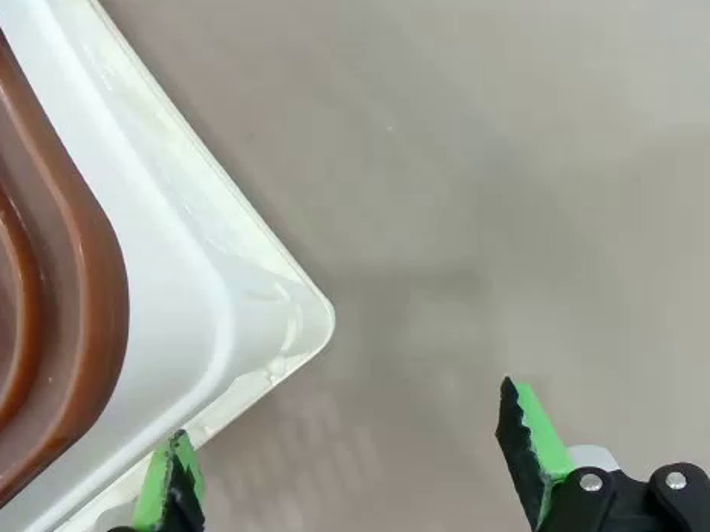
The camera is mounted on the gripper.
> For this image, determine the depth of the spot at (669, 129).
It's roughly 24.6 centimeters from the lens.
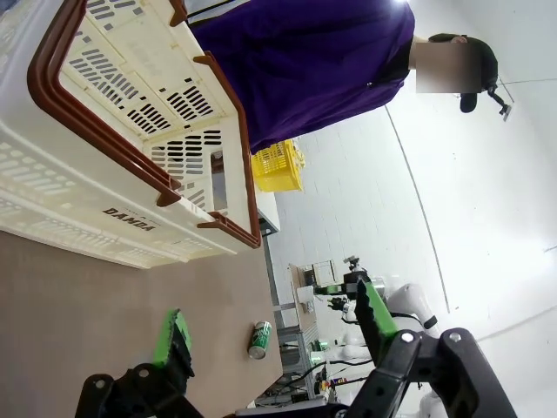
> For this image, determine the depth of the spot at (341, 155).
It's roughly 441.5 centimeters from the lens.
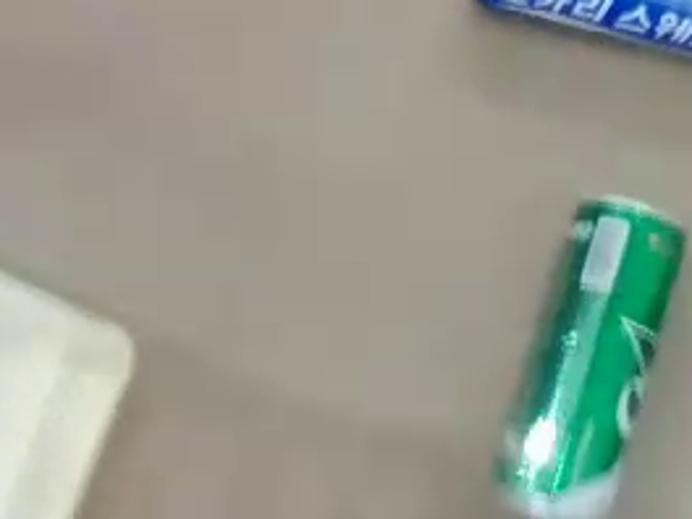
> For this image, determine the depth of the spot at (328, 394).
It's roughly 43.3 centimeters from the lens.
